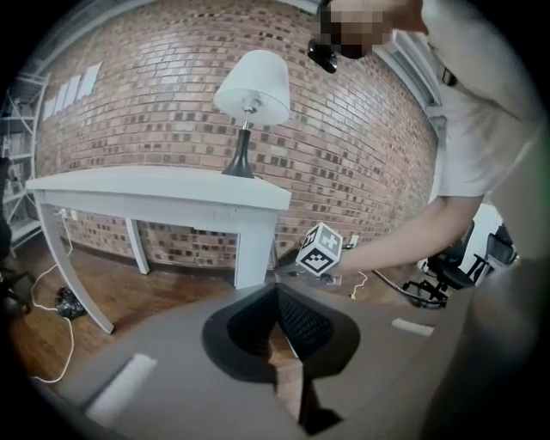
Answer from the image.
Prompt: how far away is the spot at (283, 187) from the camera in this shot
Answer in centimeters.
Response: I'd say 78.7 centimeters.

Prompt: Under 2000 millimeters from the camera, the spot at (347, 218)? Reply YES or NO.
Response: YES

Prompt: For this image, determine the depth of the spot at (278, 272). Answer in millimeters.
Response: The spot at (278, 272) sits about 339 millimeters away.

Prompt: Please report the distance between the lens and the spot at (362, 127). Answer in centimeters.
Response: About 76.2 centimeters.

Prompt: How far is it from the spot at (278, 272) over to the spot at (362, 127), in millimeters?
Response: The distance is about 1162 millimeters.

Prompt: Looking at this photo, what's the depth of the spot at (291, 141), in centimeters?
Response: Estimated at 69.9 centimeters.

